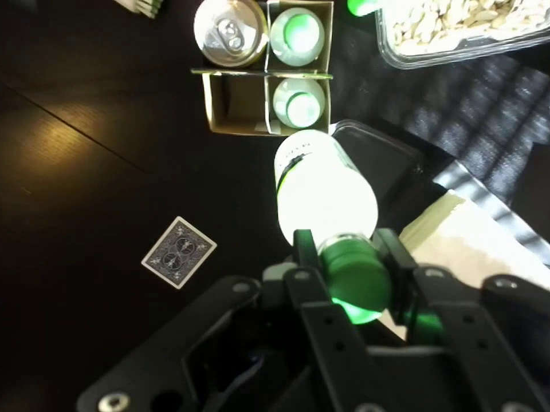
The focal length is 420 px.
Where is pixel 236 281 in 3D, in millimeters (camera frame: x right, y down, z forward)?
(-11, 22, 120)

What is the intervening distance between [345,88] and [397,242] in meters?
0.363

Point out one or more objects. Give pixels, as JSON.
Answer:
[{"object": "glass bottle", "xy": [326, 195]}]

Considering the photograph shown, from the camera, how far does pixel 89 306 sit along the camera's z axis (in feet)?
1.948

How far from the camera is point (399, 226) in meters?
0.503

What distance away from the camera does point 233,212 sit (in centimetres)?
54.0

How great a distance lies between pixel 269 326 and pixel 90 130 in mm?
465

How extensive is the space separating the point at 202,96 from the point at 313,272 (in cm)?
40.4

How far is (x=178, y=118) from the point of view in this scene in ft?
1.645

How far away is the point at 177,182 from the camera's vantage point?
0.528m

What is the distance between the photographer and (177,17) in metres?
0.463

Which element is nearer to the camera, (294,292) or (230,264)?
(294,292)

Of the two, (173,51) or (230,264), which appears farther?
(230,264)

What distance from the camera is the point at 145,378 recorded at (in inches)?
3.36

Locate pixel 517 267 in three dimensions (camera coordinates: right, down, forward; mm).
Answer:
(266, 68, 464)

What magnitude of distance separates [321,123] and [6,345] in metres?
0.577

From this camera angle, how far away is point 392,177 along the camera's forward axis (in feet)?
1.690
